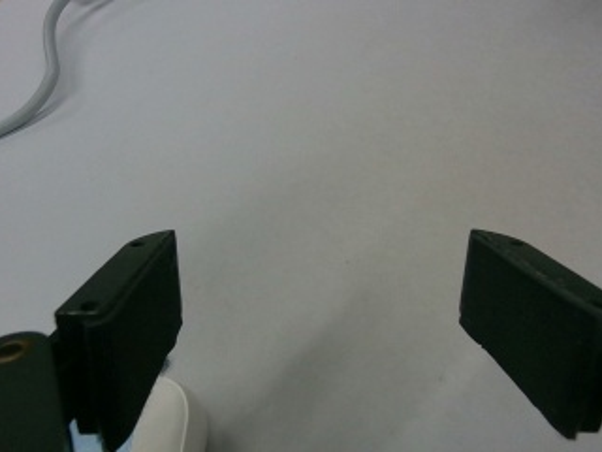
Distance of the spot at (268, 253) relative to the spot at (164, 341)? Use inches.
About 3.9 in, straight-line.

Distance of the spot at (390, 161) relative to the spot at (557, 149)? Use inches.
About 3.4 in, straight-line.

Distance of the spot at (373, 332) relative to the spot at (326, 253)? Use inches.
About 1.6 in, straight-line.

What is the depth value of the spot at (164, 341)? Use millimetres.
Roughly 86 mm.

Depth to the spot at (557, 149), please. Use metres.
Looks like 0.213 m.

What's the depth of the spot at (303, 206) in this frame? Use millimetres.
Close to 198 mm.

